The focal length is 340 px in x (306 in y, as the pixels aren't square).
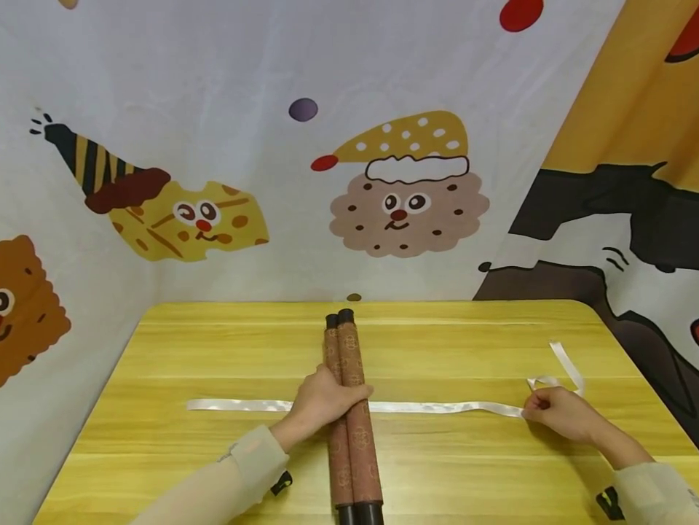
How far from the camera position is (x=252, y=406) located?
0.60 metres

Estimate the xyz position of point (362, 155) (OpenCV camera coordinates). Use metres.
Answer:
(0.019, -0.175, 0.511)

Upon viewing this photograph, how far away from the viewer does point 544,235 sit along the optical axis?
25.96 inches

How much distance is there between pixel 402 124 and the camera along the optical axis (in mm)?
481

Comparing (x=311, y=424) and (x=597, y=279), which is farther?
(x=597, y=279)

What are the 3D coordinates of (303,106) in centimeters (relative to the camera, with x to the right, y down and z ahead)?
(-6.1, -22.4, 44.1)

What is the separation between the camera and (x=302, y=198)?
554 mm

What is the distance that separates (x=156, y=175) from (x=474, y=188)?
19.88 inches

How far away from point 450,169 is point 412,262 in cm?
23.1

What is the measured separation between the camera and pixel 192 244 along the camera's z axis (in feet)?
2.06

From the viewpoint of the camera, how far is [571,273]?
2.539ft

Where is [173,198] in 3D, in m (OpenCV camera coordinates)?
(-0.291, -0.116, 0.546)

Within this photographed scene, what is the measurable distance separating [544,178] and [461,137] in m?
0.17

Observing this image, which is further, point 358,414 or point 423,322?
point 423,322

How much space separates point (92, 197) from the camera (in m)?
0.52

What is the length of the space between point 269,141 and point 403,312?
50.6cm

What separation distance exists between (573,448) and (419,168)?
0.56 meters

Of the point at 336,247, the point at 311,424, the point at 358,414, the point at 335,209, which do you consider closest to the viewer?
the point at 311,424

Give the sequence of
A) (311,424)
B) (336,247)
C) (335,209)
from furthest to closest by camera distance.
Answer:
1. (336,247)
2. (335,209)
3. (311,424)

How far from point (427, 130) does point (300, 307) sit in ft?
1.66

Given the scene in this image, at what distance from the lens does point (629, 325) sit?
2.376ft

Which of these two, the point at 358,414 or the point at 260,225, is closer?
the point at 358,414

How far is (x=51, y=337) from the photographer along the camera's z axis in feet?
1.66
